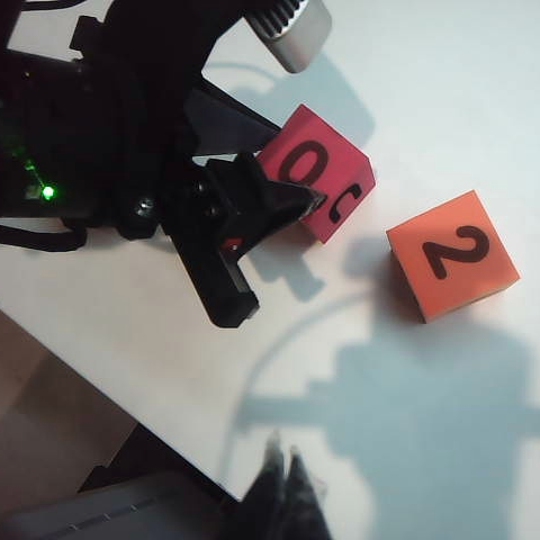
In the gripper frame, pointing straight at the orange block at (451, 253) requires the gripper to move down.
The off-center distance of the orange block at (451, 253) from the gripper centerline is 66 mm to the right.
